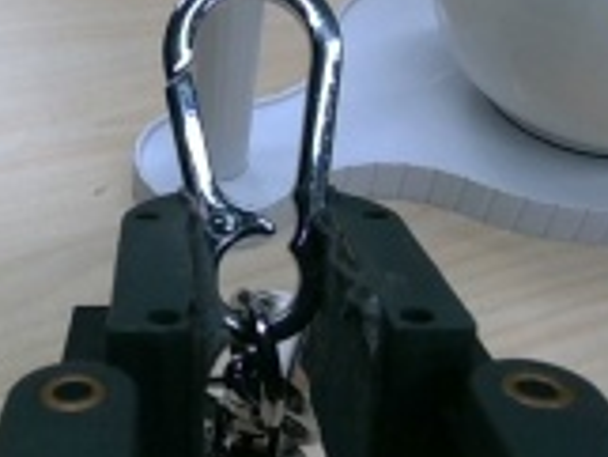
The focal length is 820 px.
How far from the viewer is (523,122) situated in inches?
11.85

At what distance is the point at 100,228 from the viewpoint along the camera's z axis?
10.60 inches

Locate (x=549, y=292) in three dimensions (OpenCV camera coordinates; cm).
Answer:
(7.7, 2.0, 27.8)

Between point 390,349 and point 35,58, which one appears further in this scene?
point 35,58

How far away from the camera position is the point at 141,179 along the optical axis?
0.27 m

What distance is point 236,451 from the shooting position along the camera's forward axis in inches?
3.75

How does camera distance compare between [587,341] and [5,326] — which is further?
[587,341]

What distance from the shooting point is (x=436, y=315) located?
81mm

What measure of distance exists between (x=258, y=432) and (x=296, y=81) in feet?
0.85

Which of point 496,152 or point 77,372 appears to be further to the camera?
point 496,152

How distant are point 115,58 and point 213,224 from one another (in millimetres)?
245

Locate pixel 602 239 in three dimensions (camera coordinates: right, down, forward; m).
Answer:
(0.100, 0.004, 0.296)

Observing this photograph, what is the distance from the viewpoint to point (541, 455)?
0.07 m

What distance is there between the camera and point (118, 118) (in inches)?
12.24

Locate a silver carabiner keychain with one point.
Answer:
(254, 103)

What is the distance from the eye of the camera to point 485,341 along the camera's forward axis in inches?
10.22

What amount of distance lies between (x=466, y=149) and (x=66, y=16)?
0.611 ft

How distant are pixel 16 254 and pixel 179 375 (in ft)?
0.65
